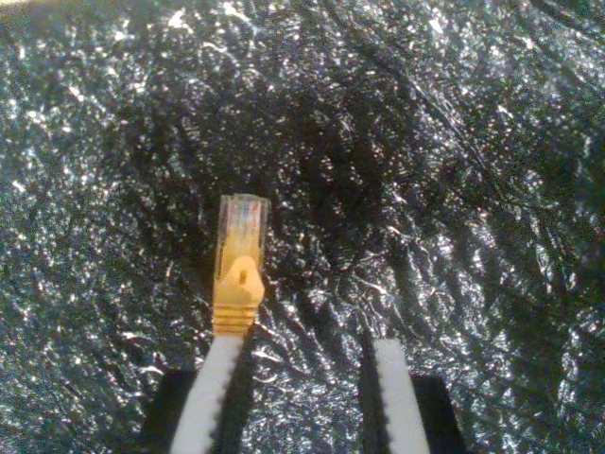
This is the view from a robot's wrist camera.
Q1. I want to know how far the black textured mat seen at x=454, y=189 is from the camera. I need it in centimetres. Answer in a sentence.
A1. The camera sees the black textured mat seen at x=454, y=189 at a depth of 16.0 centimeters.

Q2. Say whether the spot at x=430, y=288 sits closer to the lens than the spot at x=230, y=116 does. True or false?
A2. False

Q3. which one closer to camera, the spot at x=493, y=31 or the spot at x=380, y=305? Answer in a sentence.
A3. When the spot at x=493, y=31 and the spot at x=380, y=305 are compared by distance to the camera, the closer is the spot at x=493, y=31.

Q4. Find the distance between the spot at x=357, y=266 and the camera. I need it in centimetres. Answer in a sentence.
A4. The estimated depth of the spot at x=357, y=266 from the camera is 16.5 centimeters.

